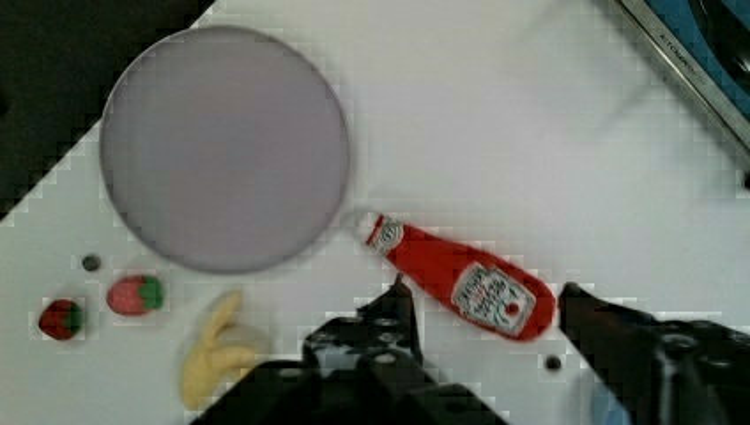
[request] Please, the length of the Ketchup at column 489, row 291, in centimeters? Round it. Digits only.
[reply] 21
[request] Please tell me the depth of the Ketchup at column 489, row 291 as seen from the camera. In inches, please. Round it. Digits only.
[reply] 20
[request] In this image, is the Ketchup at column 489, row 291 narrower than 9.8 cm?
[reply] yes
